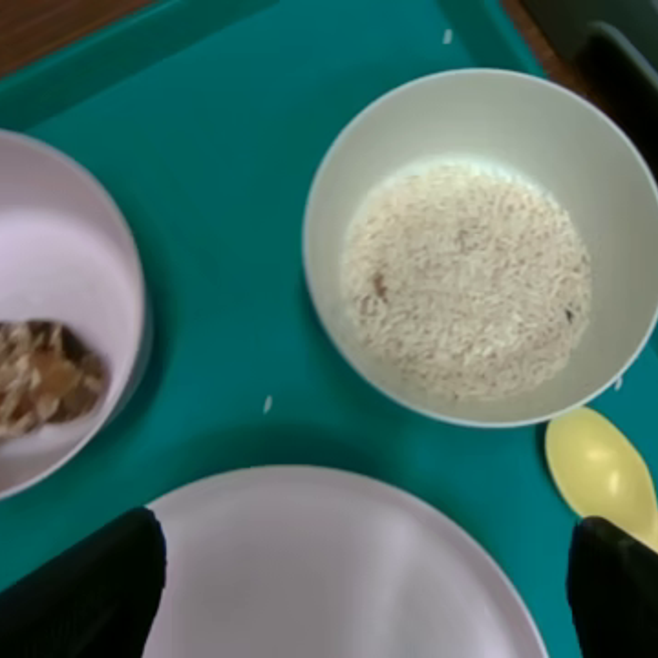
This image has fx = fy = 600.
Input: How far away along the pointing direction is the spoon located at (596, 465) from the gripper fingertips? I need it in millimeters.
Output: about 104 mm
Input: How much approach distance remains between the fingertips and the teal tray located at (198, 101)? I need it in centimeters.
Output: about 19 cm
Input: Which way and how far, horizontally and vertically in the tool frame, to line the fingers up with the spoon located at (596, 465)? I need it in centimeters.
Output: right 8 cm, down 7 cm
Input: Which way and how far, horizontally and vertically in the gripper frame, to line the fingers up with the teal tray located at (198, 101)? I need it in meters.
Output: left 0.07 m, up 0.05 m
